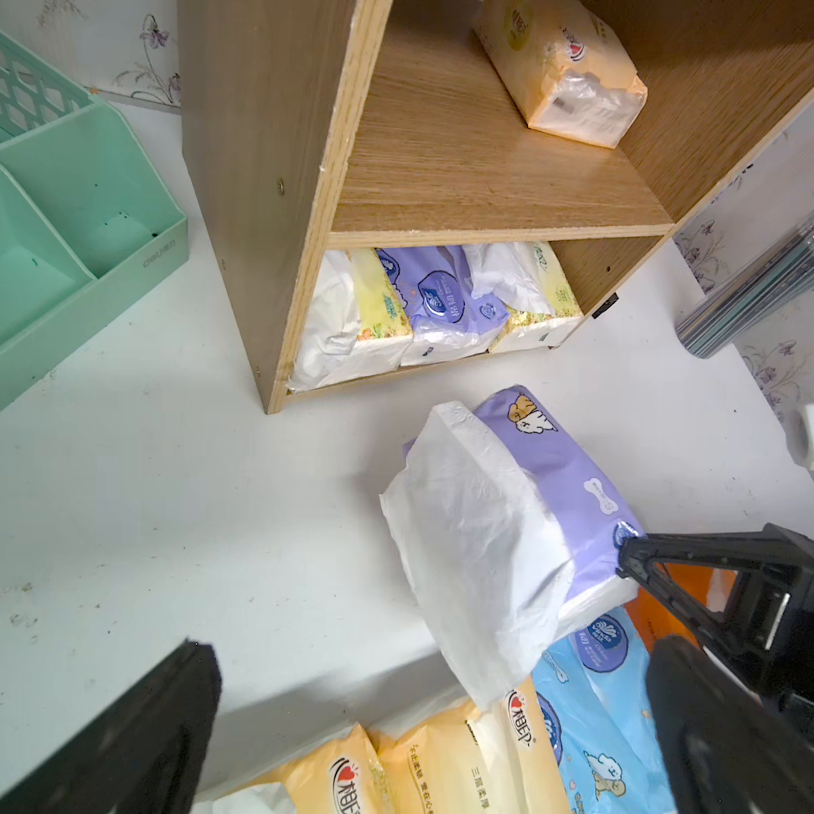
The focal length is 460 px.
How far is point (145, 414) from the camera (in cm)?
31.2
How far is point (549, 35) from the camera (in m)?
0.320
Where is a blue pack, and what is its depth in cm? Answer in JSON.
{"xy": [604, 775], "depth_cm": 28.3}
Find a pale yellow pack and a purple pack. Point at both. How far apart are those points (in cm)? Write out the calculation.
Pale yellow pack: pixel (559, 57), depth: about 31.5 cm
Purple pack: pixel (595, 518), depth: about 26.0 cm
Gap in the image plane: about 28.6 cm
Depth gap = 31.5 - 26.0 = 5.5 cm
Total distance = sqrt(gap in the image plane^2 + depth gap^2) = sqrt(28.6^2 + 5.5^2) = 29.1 cm
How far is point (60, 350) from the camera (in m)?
0.298
